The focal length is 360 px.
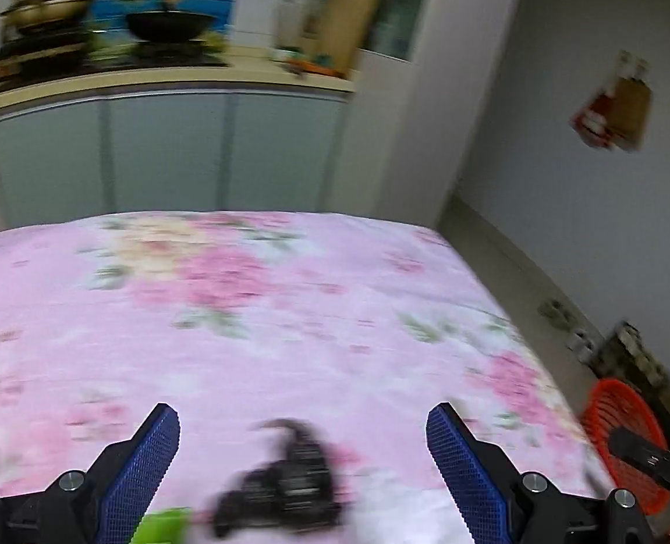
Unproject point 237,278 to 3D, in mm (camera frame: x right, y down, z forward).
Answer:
(-88, 5, 316)

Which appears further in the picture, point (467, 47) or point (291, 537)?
point (467, 47)

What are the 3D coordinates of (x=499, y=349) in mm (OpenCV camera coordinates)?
(171, 75, 338)

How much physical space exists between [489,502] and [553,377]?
1.672 metres

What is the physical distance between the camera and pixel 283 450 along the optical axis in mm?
170

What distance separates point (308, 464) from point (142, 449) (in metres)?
0.111

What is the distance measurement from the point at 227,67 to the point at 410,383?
100.2cm

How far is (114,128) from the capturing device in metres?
0.797

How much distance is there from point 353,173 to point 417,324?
2.945 ft

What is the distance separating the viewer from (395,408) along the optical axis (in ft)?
0.840

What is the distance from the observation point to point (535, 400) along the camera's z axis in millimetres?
292

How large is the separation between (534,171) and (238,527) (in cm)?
232.1

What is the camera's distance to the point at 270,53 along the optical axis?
1.316 m

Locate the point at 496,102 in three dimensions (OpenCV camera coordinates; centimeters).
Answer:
(108.1, -114.3, 201.7)

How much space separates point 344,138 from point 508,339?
965 millimetres

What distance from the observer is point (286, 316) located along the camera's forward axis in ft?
0.984

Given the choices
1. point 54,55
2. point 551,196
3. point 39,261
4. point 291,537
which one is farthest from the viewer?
point 551,196

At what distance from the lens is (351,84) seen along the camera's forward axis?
1056mm

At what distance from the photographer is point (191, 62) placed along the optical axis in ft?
2.936

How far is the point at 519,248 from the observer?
6.934 feet

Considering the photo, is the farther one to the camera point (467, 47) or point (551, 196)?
point (551, 196)

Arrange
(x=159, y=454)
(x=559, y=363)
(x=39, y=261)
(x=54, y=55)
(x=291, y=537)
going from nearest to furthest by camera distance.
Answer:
1. (x=159, y=454)
2. (x=291, y=537)
3. (x=39, y=261)
4. (x=54, y=55)
5. (x=559, y=363)

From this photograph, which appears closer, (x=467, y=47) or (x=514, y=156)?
(x=467, y=47)
